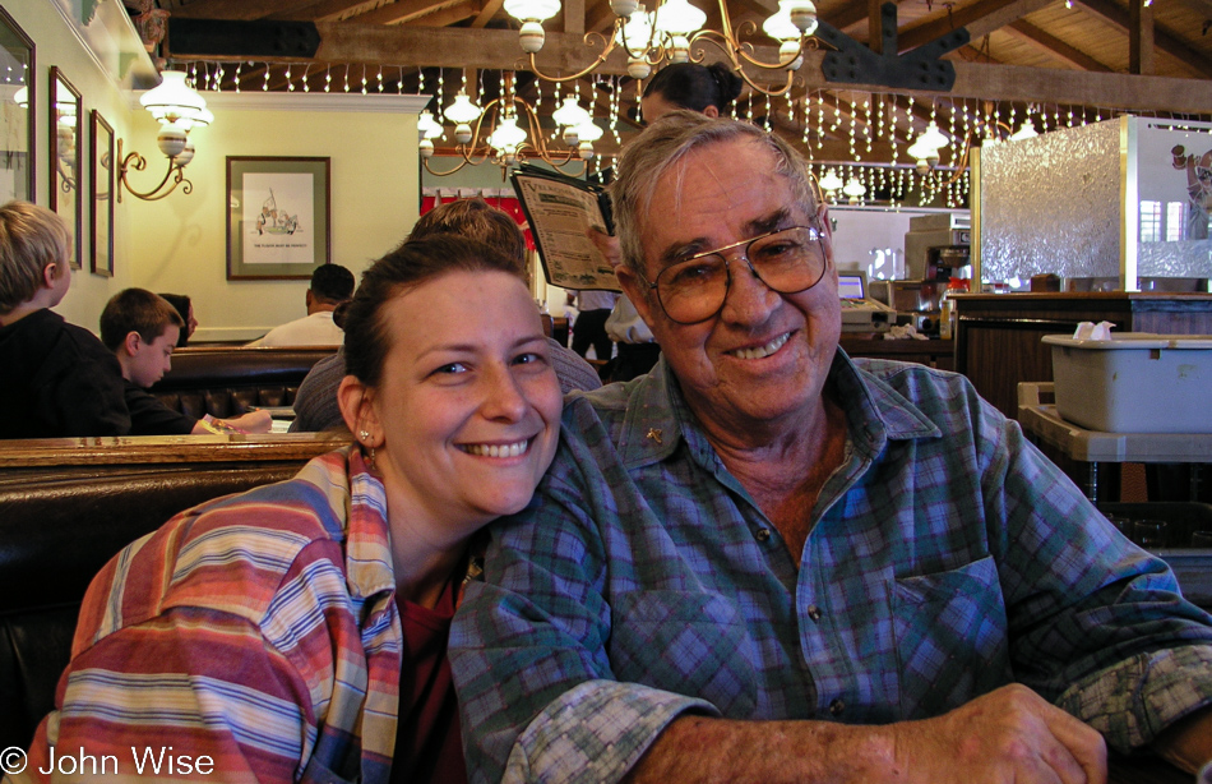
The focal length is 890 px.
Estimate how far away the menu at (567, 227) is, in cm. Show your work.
Endpoints: (513, 170), (619, 291)
True size ~ 36.3 cm
Size in the image = sqrt((619 - 513)**2 + (291 - 170)**2) = 161 px
Depth = focal length * true size / size in the image = 890 * 36.3 / 161 = 200.7 cm
